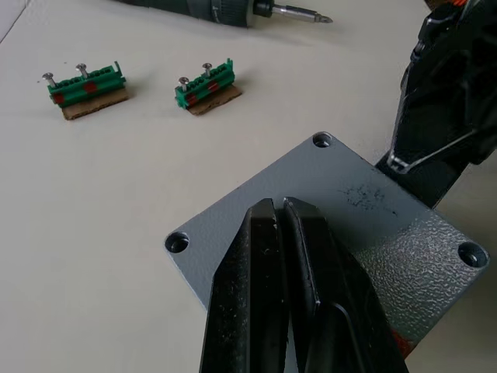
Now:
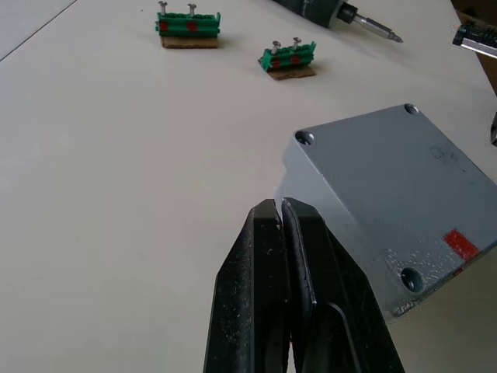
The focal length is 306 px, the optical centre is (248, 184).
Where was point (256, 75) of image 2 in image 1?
[176, 117]
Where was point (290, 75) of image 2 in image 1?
[213, 105]
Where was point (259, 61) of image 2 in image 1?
[176, 99]
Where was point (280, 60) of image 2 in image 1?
[196, 94]
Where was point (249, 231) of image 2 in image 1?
on the gripper
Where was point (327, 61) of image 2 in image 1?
[253, 71]
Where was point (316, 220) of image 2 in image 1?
on the gripper
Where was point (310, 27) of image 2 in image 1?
[229, 33]
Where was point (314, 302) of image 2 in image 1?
on the gripper
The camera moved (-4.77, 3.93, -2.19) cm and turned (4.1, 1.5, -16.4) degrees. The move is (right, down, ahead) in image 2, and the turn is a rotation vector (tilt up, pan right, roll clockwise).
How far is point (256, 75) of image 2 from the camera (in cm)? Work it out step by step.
Match in image 1: (176, 117)
Lens distortion: small
Corrected for the turn = (176, 117) rotated by (-4.1, -1.5, 16.4) degrees = (187, 121)
Shift in x = 187 - 256 = -69 px
Pixels from centre = 187 - 248 = -61 px
Depth = (focal length * move right - pixels from centre * move ahead) / shift = (306 * (-4.77) - (-61) * (-2.19)) / (-69) = (-1459.62 - 133.59) / (-69) = -1593.21 / (-69) = 23.1 cm
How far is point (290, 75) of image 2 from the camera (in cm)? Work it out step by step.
Match in image 1: (213, 105)
Lens distortion: small
Corrected for the turn = (213, 105) rotated by (-4.1, -1.5, 16.4) degrees = (226, 120)
Shift in x = 226 - 290 = -64 px
Pixels from centre = 226 - 248 = -22 px
Depth = (focal length * move right - pixels from centre * move ahead) / shift = (306 * (-4.77) - (-22) * (-2.19)) / (-64) = (-1459.62 - 48.18) / (-64) = -1507.8 / (-64) = 23.6 cm
